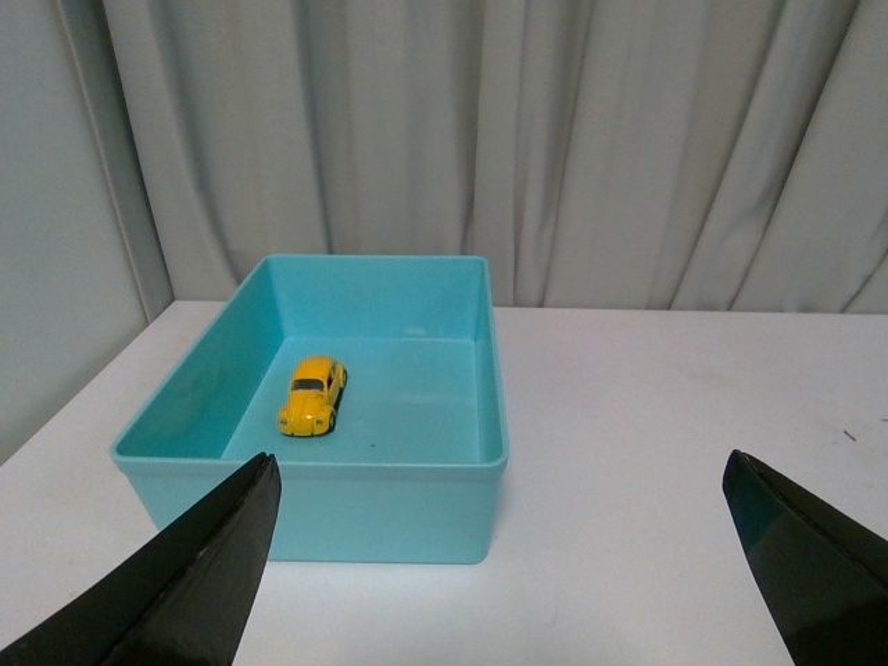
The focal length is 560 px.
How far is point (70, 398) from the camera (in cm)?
54.4
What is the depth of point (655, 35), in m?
0.51
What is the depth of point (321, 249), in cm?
62.7
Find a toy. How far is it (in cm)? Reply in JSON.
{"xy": [312, 396], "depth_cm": 47.3}
